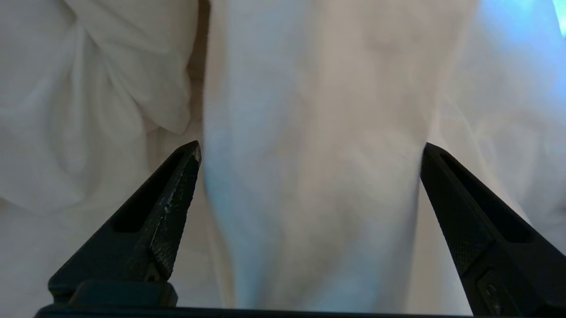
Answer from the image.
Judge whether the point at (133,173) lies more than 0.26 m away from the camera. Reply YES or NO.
NO.
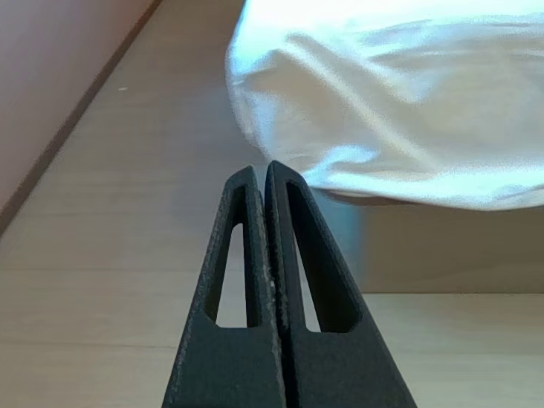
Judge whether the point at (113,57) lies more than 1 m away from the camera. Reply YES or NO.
YES.
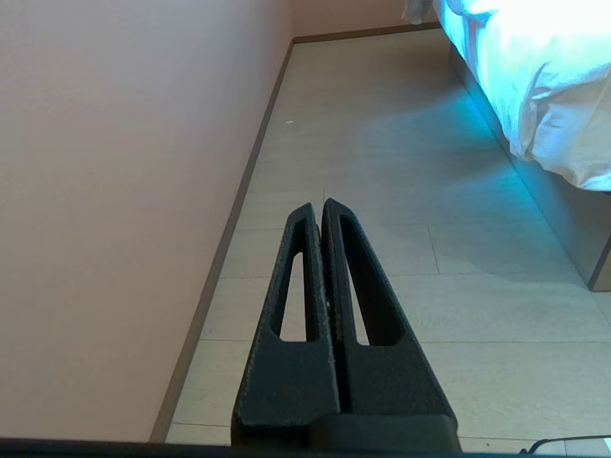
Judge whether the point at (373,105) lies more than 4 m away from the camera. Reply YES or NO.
NO.
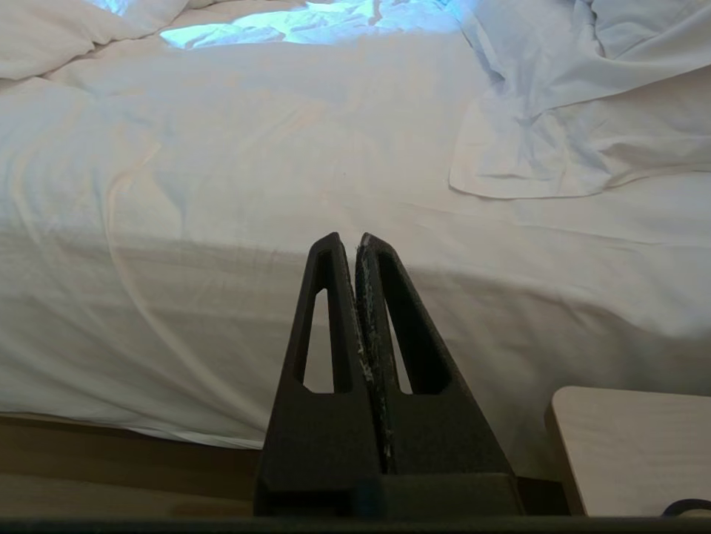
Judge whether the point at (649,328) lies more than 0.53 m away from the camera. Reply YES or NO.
NO.
